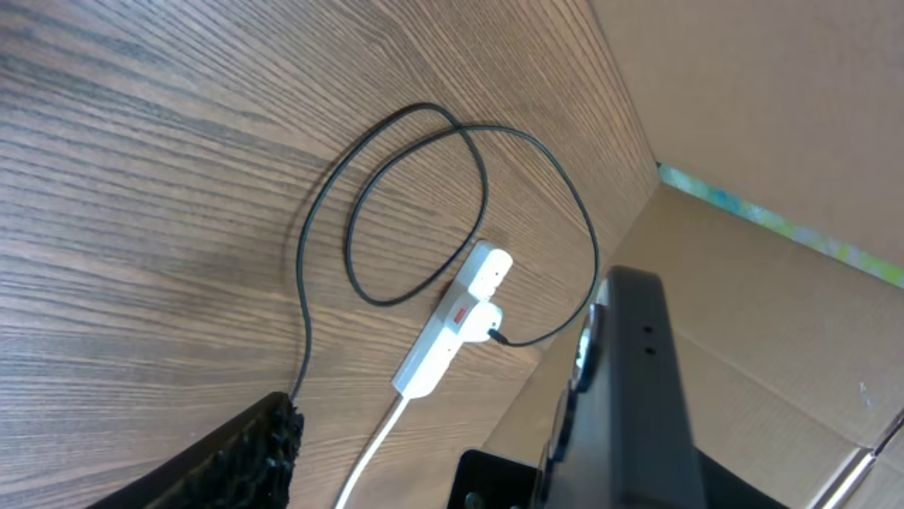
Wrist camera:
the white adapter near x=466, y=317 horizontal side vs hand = right
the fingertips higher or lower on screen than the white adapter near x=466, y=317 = lower
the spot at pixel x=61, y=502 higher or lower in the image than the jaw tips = lower
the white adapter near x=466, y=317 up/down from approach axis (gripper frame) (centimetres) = down 20.8
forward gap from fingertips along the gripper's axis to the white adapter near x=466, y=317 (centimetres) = 34.8
